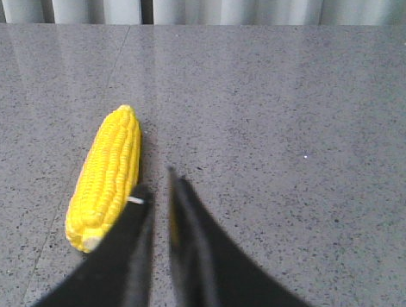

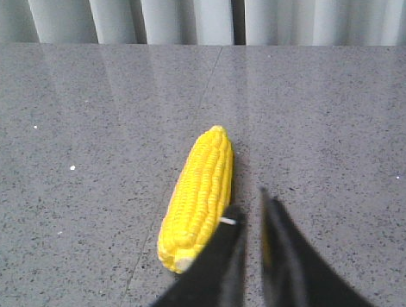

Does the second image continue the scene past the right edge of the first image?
no

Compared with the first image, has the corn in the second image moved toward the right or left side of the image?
right

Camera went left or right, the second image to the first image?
right

